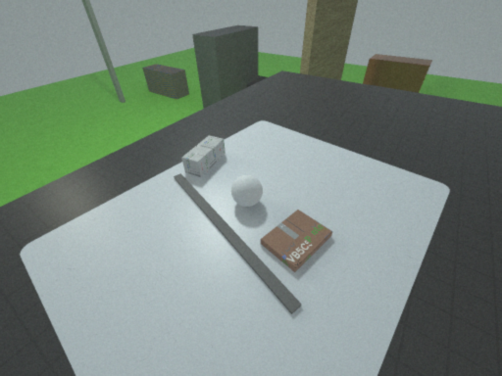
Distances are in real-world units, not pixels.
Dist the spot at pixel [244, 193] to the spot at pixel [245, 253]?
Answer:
about 8 centimeters
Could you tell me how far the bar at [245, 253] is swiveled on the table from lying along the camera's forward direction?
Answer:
about 37°
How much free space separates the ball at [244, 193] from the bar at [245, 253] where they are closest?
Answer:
about 3 centimeters
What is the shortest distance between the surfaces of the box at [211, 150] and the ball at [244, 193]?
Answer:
about 7 centimeters
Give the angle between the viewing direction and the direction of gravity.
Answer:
about 50°
